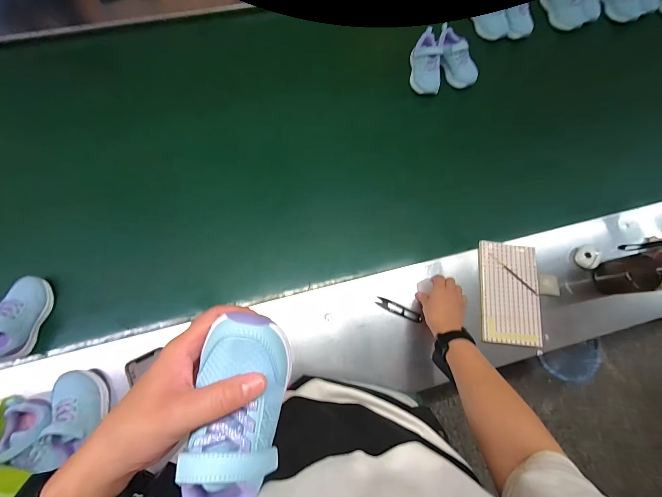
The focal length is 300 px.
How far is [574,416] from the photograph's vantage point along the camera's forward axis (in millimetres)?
1345

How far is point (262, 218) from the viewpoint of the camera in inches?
34.61

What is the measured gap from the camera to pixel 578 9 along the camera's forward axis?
849 mm

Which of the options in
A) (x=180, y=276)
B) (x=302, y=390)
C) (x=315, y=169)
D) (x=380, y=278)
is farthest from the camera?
(x=315, y=169)

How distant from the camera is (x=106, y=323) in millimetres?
688

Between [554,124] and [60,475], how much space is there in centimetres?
106.1

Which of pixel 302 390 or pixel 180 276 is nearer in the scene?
pixel 302 390

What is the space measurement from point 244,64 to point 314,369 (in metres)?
0.765

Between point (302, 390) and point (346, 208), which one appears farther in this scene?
point (346, 208)

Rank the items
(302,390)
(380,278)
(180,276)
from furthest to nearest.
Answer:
(180,276)
(380,278)
(302,390)

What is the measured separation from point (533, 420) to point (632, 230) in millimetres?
649

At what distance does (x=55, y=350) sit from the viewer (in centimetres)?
62.5

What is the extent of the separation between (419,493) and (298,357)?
1.340ft

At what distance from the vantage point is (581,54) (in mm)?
870

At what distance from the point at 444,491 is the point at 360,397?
134 millimetres

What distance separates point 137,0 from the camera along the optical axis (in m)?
0.817

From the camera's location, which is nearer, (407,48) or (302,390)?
(302,390)

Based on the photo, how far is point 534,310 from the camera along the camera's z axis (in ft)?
2.077

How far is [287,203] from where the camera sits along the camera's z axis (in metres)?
0.896

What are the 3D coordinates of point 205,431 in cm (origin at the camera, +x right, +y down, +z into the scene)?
(-8.2, 12.0, 19.9)

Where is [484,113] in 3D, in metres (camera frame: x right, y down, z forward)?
(0.400, -0.352, 0.787)

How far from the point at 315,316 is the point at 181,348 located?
0.405 meters

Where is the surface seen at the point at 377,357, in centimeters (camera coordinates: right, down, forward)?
(9.4, 22.1, 61.5)
